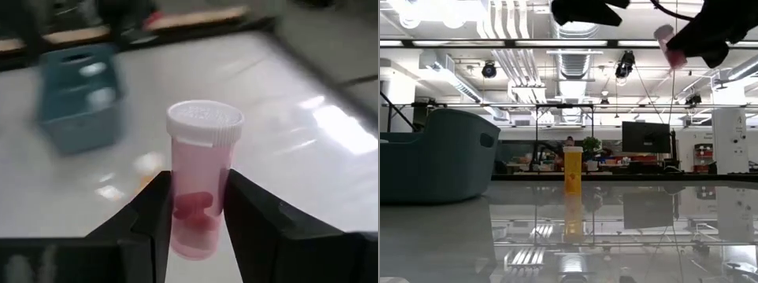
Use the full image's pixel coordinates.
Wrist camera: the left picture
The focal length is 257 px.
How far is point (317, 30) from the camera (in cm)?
280.3
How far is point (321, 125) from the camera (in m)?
0.42
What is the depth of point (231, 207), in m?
0.09
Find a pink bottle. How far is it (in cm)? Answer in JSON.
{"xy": [201, 177], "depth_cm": 8.1}
